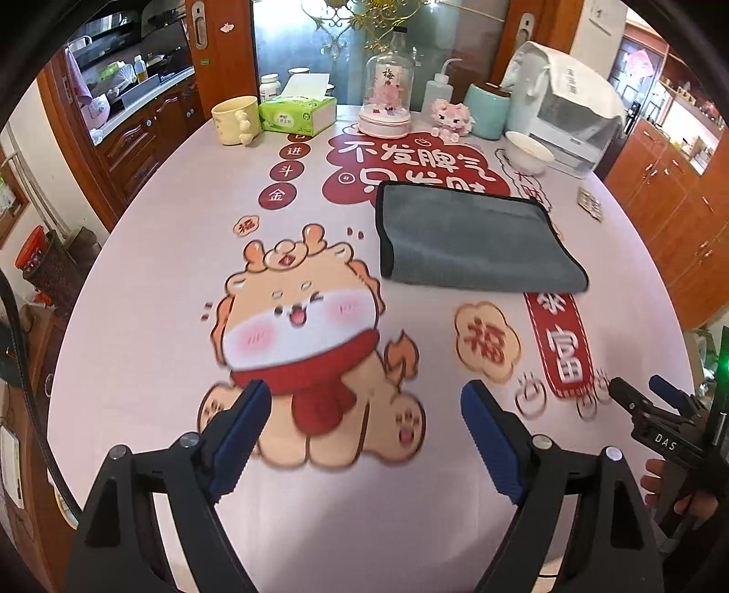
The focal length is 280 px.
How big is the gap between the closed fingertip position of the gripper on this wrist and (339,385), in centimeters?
12.2

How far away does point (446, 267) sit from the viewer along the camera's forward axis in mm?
292

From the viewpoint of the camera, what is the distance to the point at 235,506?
182mm

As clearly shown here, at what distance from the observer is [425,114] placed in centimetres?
53.7

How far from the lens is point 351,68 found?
0.506m

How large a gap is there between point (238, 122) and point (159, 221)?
0.228m

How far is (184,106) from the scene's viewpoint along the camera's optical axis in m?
1.151

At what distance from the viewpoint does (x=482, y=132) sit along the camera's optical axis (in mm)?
518

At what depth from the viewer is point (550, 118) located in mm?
401

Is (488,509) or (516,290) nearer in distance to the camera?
(488,509)

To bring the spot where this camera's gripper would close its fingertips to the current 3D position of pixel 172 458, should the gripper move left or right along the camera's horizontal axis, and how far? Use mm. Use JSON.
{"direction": "left", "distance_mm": 56}

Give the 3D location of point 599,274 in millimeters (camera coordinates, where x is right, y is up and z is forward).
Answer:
(405, 60, 349)

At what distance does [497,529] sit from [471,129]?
725 mm

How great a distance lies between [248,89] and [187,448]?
789 millimetres

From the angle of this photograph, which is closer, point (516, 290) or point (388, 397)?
point (388, 397)

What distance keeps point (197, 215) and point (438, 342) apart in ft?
1.211

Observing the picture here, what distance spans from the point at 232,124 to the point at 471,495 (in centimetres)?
64.5

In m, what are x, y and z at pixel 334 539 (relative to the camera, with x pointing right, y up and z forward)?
(-0.024, -0.194, 0.177)

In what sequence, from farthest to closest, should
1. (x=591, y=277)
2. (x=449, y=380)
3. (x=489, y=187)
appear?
1. (x=489, y=187)
2. (x=591, y=277)
3. (x=449, y=380)

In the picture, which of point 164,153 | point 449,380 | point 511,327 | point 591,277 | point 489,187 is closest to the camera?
point 449,380

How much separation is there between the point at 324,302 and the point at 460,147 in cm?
45.9

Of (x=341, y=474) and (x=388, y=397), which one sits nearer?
(x=341, y=474)

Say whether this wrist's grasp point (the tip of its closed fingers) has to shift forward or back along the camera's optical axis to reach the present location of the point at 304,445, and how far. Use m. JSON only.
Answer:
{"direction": "forward", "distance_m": 0.087}

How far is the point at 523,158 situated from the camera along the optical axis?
426mm

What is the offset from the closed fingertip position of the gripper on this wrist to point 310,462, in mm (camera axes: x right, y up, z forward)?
(-44, -95, 80)

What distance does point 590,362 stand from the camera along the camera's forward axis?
270 mm

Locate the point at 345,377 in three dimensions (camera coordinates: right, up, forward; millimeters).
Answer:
(-16, -62, 250)
